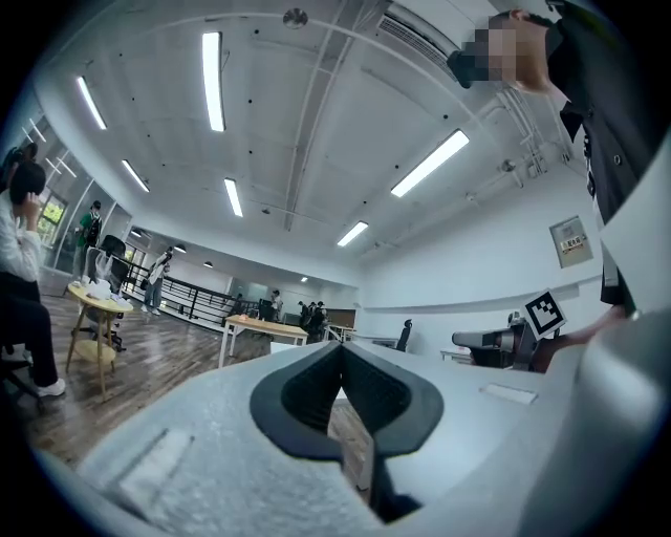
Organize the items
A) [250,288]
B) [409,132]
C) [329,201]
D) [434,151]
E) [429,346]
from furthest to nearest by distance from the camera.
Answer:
[250,288] > [329,201] > [429,346] > [409,132] > [434,151]

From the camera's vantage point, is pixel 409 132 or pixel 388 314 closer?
pixel 409 132

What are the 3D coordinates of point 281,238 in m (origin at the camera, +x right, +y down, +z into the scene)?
(-1.661, -0.772, 4.560)

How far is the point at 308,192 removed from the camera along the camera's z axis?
3.116 meters

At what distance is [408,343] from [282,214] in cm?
441.9

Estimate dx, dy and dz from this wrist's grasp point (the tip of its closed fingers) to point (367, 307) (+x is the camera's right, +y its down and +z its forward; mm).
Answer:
(922, 1276, 4560)

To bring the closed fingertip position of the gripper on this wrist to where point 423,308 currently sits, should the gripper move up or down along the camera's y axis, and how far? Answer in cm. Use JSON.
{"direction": "down", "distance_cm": 85.6}

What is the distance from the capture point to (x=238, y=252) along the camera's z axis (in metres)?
3.982

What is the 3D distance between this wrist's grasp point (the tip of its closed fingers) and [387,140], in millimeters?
2619

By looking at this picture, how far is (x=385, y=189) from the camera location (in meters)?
2.692

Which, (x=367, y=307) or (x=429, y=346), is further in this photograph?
(x=367, y=307)

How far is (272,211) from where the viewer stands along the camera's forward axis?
403.6 centimetres

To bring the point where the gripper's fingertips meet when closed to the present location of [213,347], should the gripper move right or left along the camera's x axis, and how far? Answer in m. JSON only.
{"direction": "left", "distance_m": 2.290}

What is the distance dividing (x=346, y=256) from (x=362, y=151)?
3.431 m

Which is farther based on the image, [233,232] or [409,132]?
[233,232]

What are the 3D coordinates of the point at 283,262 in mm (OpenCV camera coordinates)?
(-1535, -45, 4415)

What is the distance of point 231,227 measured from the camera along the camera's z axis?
158.99 inches

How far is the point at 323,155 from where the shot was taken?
2301 millimetres

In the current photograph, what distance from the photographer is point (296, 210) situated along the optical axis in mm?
3727

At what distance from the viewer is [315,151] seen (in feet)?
7.279

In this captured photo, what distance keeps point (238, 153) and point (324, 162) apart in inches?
70.21

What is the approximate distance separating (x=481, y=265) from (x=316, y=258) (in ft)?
13.341

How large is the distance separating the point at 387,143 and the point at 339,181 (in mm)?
1135

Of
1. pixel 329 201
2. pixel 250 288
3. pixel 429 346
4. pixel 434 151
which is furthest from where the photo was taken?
pixel 250 288

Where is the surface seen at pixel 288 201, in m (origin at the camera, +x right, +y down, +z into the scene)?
(-1.141, -1.485, 3.526)

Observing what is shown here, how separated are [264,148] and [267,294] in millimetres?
4738

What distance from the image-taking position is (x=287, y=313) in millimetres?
5714
